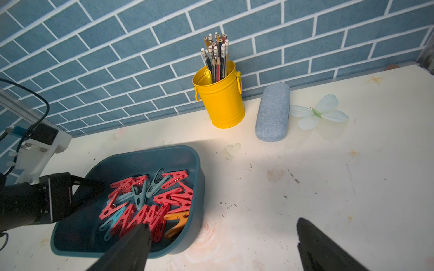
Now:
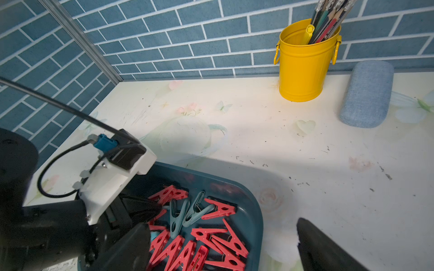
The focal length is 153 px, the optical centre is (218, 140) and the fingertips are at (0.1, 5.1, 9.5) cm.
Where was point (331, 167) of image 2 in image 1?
[254, 183]
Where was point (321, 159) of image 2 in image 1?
[245, 177]
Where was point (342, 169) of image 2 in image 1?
[262, 183]
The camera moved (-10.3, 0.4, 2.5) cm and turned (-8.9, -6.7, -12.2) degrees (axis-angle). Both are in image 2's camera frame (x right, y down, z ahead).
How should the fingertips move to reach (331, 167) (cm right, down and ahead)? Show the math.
In image 1: (254, 183)
Lens distortion: small
With the camera's turn undone = (254, 183) rotated by (8.9, 6.7, 12.2) degrees = (264, 168)
Parallax in x = 264 - 331 = -67 px
Pixels from centre = 264 - 218 = 46 px
Depth = (focal length * move right - pixels from centre * move ahead) / parallax = (153 * (-10.3) - 46 * 2.5) / (-67) = (-1575.9 - 115) / (-67) = -1690.9 / (-67) = 25.2 cm
Right of the camera ~ 18.7 cm
Down from the camera ~ 4.2 cm
Offset = (right, down, depth) - fingertips = (18.7, 4.2, 25.2) - (0.1, 5.1, 9.5) = (18.6, -0.9, 15.7) cm
If I closed now, would that point be between the fingertips? no
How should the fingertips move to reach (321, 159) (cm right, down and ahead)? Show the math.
In image 1: (245, 177)
Lens distortion: small
With the camera's turn undone = (245, 177) rotated by (8.9, 6.7, 12.2) degrees = (257, 160)
Parallax in x = 257 - 321 = -64 px
Pixels from centre = 257 - 218 = 39 px
Depth = (focal length * move right - pixels from centre * move ahead) / parallax = (153 * (-10.3) - 39 * 2.5) / (-64) = (-1575.9 - 97.5) / (-64) = -1673.4 / (-64) = 26.1 cm
Right of the camera ~ 17.5 cm
Down from the camera ~ 3.0 cm
Offset = (right, down, depth) - fingertips = (17.5, 3.0, 26.1) - (0.1, 5.1, 9.5) = (17.4, -2.1, 16.6) cm
If I closed now, would that point be between the fingertips? no
